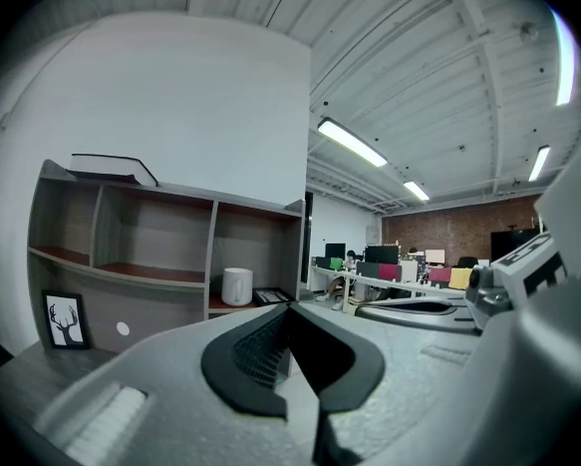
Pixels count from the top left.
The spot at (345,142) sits 155 centimeters from the camera.
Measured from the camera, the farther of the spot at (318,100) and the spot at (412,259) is the spot at (412,259).
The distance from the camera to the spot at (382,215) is 462 centimeters.
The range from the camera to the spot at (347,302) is 266 centimeters.
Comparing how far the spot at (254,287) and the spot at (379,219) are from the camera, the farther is the spot at (379,219).
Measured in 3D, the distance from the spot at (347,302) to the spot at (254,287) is 273 centimeters.
